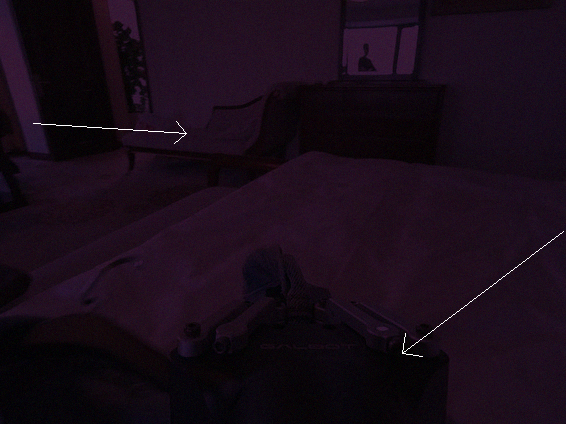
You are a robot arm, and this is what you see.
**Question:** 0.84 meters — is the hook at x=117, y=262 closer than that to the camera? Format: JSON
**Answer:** {"estimate": true}

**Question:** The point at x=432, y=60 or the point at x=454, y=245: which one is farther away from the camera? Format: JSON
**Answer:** {"estimate": "point at x=432, y=60"}

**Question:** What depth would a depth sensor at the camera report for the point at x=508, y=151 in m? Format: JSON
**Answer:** {"estimate_m": 2.9}

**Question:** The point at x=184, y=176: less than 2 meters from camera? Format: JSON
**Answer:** {"estimate": false}

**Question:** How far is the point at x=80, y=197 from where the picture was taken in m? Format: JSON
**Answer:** {"estimate_m": 3.0}

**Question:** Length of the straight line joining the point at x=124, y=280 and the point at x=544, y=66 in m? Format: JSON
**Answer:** {"estimate_m": 3.3}

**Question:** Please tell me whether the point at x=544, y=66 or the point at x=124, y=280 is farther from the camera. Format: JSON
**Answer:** {"estimate": "point at x=544, y=66"}

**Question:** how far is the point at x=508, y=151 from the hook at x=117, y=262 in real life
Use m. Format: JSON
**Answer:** {"estimate_m": 3.2}

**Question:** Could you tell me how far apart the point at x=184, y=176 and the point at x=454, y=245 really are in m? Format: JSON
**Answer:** {"estimate_m": 3.1}

